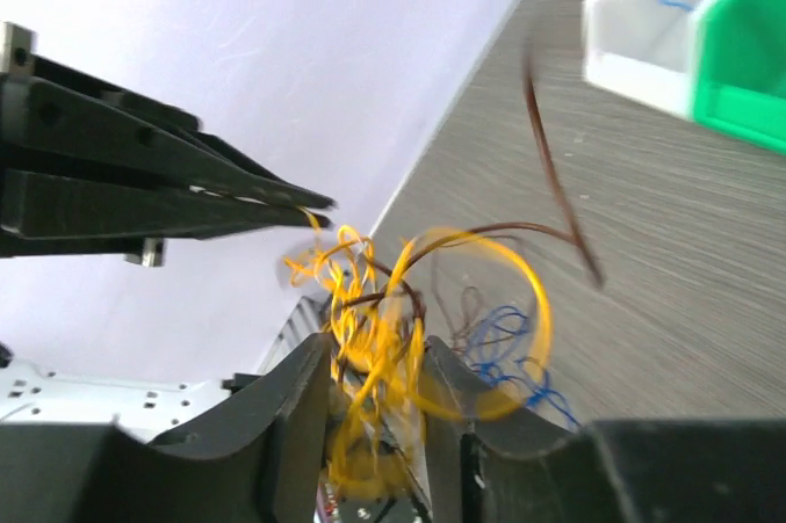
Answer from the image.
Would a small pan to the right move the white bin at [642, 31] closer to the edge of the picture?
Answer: no
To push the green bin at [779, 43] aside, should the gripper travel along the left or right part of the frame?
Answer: right
